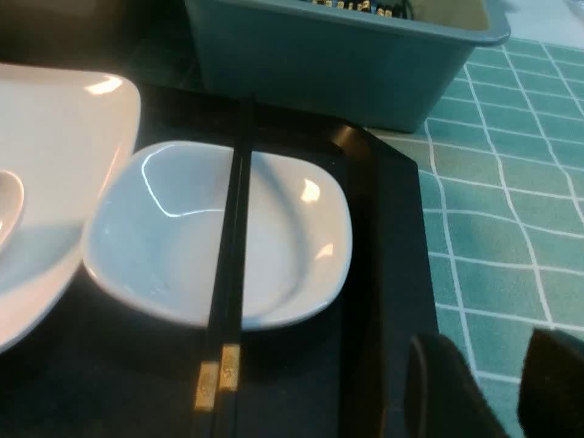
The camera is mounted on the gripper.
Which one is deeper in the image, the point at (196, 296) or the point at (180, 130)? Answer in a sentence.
It's the point at (180, 130).
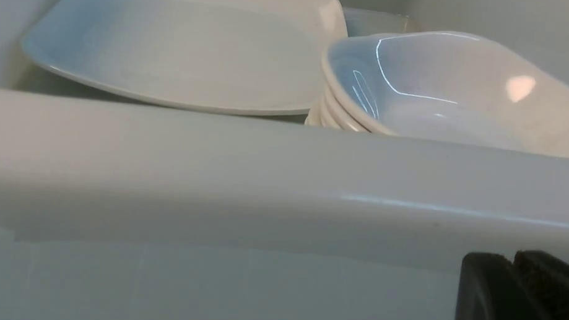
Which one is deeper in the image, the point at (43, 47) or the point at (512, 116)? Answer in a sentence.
It's the point at (43, 47).
